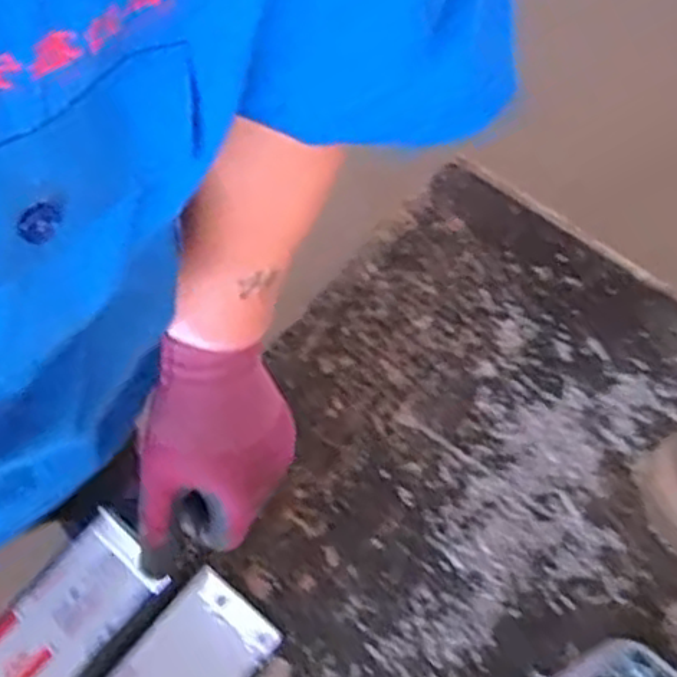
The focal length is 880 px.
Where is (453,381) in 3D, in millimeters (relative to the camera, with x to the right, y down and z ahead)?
(96, 35, 757)

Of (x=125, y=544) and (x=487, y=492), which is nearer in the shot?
(x=125, y=544)

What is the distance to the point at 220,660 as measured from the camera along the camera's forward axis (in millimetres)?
625

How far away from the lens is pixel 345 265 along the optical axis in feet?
2.592

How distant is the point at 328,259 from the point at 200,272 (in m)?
0.282

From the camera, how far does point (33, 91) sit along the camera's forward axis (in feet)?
0.811

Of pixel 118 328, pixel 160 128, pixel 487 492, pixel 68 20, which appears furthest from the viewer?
pixel 487 492

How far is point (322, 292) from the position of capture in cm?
77.6

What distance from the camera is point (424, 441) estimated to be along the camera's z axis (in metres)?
0.733

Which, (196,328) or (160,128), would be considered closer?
(160,128)

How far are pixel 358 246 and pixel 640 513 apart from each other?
32.1 centimetres

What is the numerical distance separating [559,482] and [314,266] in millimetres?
273

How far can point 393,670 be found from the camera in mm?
667

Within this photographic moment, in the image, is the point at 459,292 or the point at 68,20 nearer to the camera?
the point at 68,20

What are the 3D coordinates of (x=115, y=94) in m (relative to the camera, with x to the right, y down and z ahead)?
(-0.070, -0.077, 0.271)

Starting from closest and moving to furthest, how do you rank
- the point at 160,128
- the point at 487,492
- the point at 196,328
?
the point at 160,128 < the point at 196,328 < the point at 487,492

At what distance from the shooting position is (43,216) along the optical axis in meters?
0.288

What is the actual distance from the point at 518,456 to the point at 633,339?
153mm

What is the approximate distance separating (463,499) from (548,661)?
13.1 cm

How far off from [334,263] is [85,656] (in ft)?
1.246

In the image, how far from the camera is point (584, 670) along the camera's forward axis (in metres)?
0.657

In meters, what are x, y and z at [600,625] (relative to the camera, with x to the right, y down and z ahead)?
(0.196, 0.216, 0.693)

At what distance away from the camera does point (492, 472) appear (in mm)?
727
